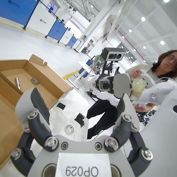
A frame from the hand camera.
Give the depth of the small metal bracket at (34,81) relative to the camera. In centimetres, please. A rough figure will do. 45 cm
which one closer to camera, the spot at (29,130) or the spot at (59,124)? The spot at (29,130)
Estimate the distance that separates the spot at (120,43) and the small metal bracket at (34,81). In centimetres, please. A rough figure will do. 725 cm
Work out how far the spot at (81,53) is from the camera's viewpoint. In centimetres, please. A rough figure will do. 598 cm
distance from camera to the spot at (131,93) (centimetres)? A rough figure will do. 17 cm
The spot at (125,38) and the spot at (130,135): which of them is farther from the lens? The spot at (125,38)
Looking at this photo, what's the depth of the spot at (120,43) (centimetres)? A rough figure will do. 626 cm
How far apart, point to point, are the spot at (131,93) and the spot at (125,38) (centimetres)? A rough figure will do. 751 cm
